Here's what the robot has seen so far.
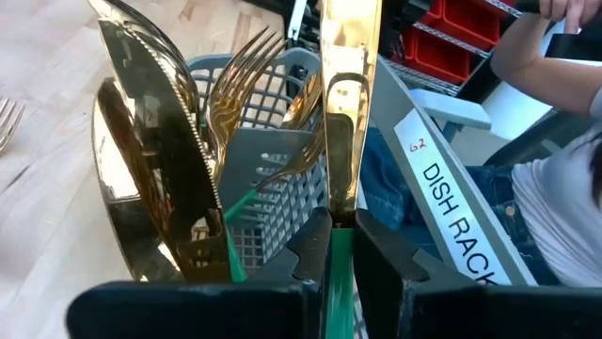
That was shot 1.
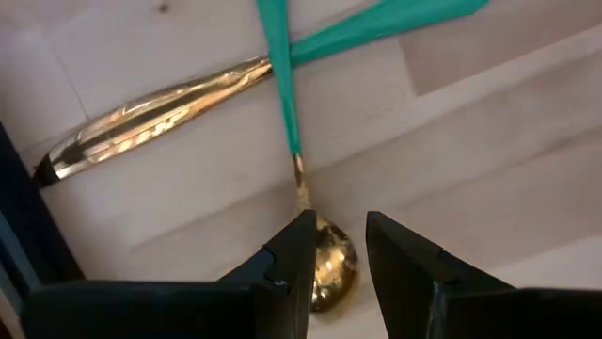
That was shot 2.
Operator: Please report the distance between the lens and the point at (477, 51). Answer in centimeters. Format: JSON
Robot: {"value_cm": 13.9}
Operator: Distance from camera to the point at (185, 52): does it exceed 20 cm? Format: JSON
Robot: {"value": false}
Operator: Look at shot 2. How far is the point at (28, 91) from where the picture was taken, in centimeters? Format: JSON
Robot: {"value_cm": 14.6}
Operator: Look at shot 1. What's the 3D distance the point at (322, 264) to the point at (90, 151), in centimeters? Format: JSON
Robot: {"value_cm": 31.2}
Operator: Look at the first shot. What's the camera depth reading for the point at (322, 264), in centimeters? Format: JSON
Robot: {"value_cm": 6.7}
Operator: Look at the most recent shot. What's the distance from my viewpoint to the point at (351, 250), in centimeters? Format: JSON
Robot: {"value_cm": 15.3}
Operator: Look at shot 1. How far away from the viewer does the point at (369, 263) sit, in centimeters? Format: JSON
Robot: {"value_cm": 8.1}
